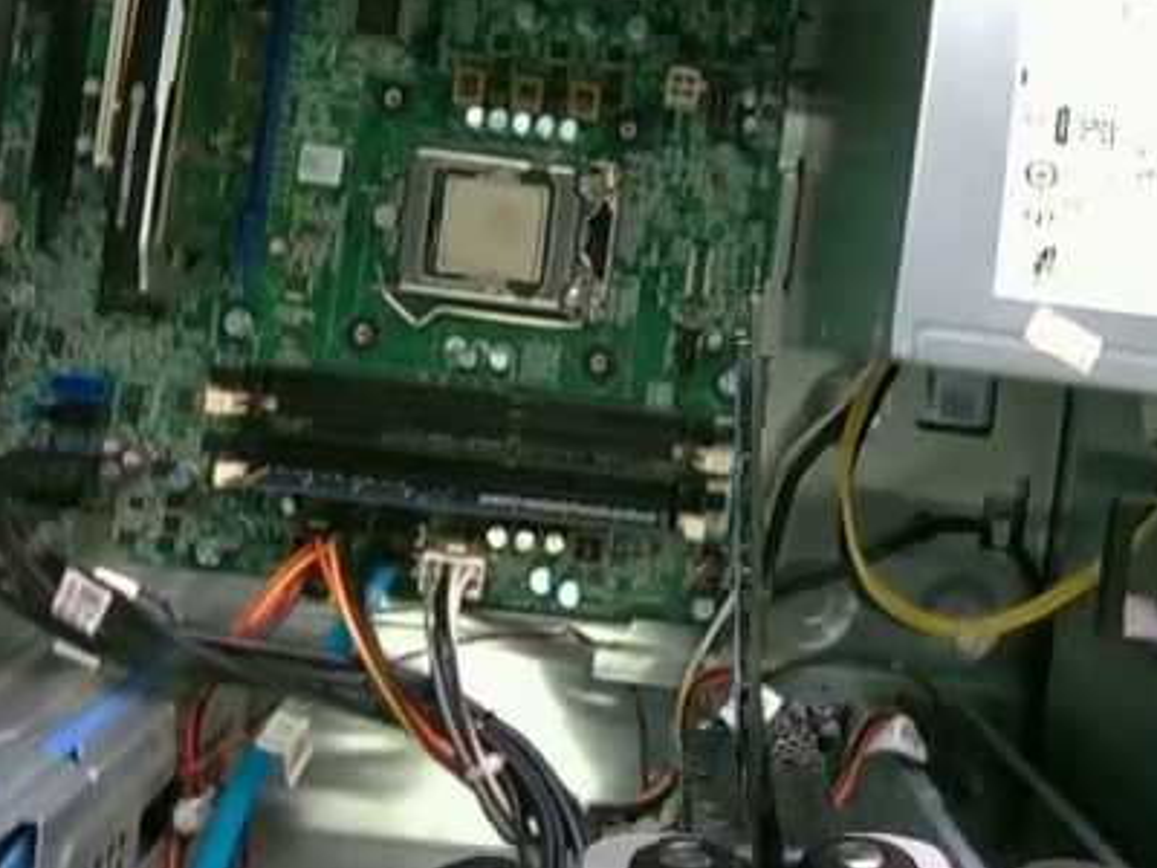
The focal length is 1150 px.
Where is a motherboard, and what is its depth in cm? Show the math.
Pixel: (383, 227)
Edges: (4, 108), (778, 237)
Span in pixels = sqrt((778 - 4)^2 + (237 - 108)^2) = 785 px
True span: about 24.6 cm
Distance = focal length * true span / span in pixels = 1150 * 24.6 / 785 = 36.0 cm
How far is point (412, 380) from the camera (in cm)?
36.1
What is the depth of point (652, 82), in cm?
36.9
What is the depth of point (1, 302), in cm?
35.4
